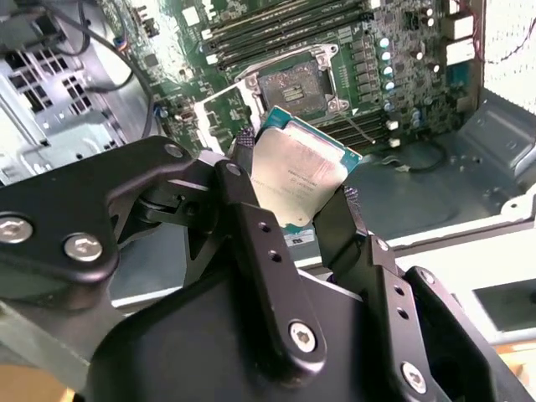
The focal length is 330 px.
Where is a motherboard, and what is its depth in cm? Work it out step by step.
Position in the image: (371, 71)
Edges: (146, 77), (475, 77)
Size in the image = 475 - 146 = 329 px
Actual size ≈ 31.0 cm
Distance from the camera = focal length * actual size / size in the image = 330 * 31.0 / 329 = 31.1 cm
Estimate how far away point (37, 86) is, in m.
0.283
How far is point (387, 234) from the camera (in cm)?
26.0
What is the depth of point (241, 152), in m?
0.129
